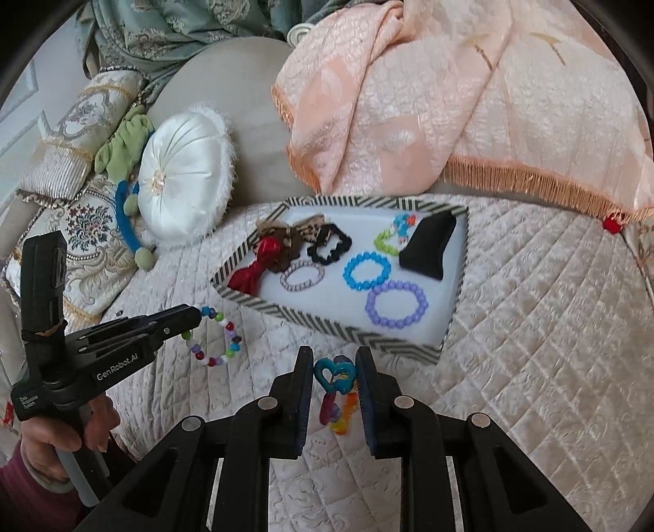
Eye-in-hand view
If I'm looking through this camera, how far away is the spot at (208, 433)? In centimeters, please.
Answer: 6.7
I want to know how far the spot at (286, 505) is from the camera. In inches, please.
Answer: 6.2
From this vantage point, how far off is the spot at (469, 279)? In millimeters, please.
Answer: 269
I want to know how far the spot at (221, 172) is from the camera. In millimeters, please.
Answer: 480
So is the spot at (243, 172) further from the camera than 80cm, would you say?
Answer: no
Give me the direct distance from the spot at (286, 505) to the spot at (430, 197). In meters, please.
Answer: 0.491
